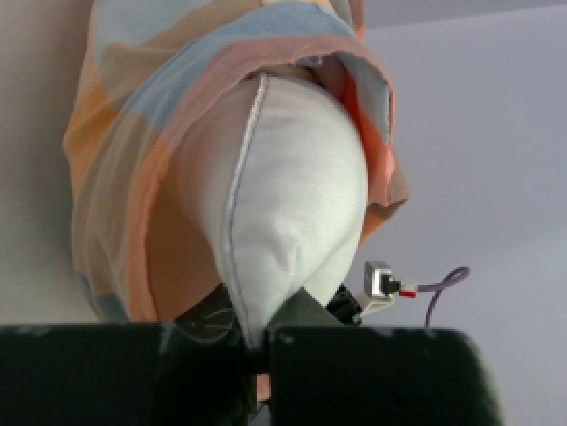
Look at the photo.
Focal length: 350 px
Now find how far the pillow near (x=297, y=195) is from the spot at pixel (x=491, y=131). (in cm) Straight line: 73 cm.
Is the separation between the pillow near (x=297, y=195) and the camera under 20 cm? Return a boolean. true
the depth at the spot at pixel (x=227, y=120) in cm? The camera is 12 cm from the spot at pixel (x=227, y=120).
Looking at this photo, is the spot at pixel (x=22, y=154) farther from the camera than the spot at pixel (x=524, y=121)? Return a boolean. false
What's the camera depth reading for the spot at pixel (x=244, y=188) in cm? It's roughly 10 cm from the lens.
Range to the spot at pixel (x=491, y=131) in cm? 69 cm, roughly.
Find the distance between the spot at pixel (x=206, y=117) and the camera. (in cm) I'd estimate 13 cm.
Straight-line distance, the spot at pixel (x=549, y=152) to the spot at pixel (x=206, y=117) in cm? Straight line: 77 cm.
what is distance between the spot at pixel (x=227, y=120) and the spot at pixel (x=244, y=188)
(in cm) Best guess: 3 cm.
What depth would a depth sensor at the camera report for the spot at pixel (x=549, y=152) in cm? It's roughly 66 cm from the lens.
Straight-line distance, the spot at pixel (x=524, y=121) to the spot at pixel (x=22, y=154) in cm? I'd say 80 cm.
